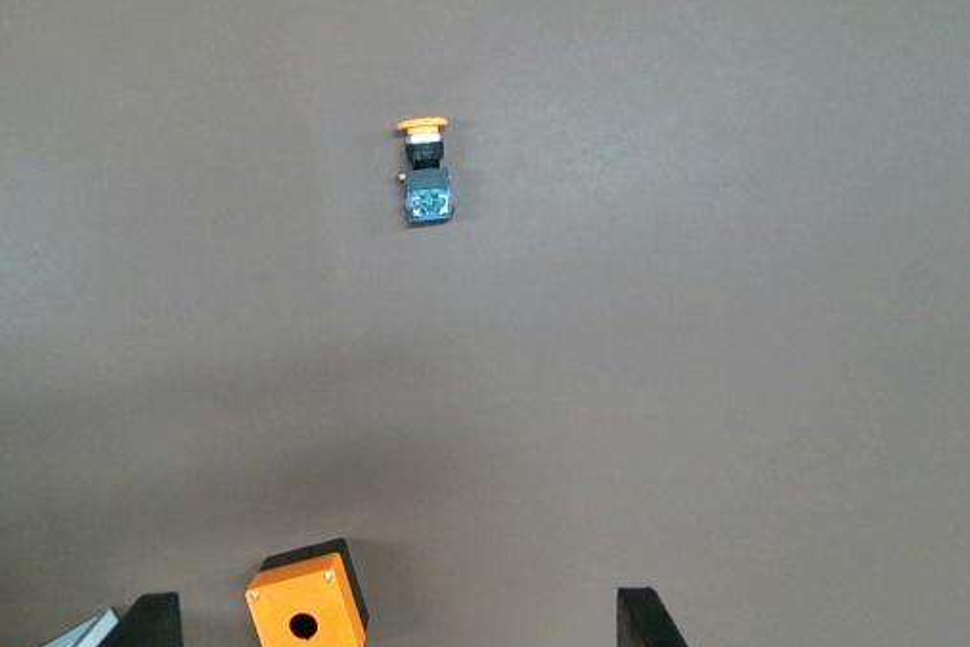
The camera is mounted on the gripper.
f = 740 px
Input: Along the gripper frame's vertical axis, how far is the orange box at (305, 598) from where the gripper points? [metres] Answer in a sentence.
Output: Move 0.185 metres down.
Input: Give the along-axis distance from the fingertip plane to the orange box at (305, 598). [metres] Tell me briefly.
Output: 0.377 metres from the fingertips.
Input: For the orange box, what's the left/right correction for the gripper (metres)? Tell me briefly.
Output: Close to 0.094 metres left.
